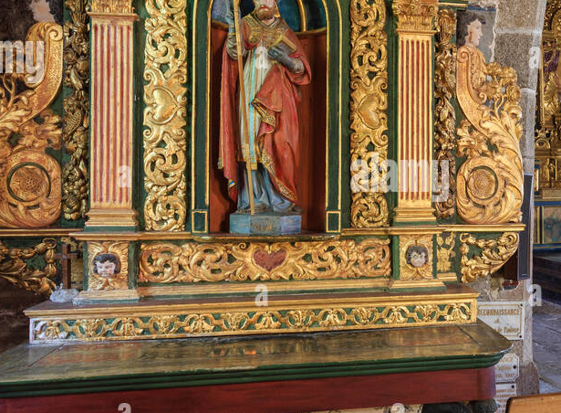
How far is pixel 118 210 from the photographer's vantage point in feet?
8.63

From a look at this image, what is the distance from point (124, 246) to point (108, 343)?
0.42m

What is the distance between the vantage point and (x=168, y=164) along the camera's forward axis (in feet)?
8.86

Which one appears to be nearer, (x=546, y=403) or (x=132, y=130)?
(x=546, y=403)

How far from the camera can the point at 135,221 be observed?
264cm

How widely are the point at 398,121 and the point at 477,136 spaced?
16.4 inches

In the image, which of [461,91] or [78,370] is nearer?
[78,370]

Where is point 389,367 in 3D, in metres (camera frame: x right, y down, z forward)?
(0.45, 0.65, 2.12)

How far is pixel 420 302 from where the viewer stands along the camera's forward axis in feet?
8.18

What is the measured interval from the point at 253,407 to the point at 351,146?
1.28 meters

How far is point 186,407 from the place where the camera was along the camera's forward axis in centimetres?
214

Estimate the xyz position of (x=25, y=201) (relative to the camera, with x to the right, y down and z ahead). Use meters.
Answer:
(-1.08, -0.02, 2.68)

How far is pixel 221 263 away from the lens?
265 cm

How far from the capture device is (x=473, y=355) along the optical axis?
206cm

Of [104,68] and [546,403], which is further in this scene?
[104,68]

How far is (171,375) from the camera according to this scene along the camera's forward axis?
2121 millimetres

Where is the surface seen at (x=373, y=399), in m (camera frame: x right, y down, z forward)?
(0.38, 0.78, 2.14)

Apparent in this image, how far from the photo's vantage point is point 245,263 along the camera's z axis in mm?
2630

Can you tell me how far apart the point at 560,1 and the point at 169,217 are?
9.59m

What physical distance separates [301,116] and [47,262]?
1.35m

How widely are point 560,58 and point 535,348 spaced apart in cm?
698
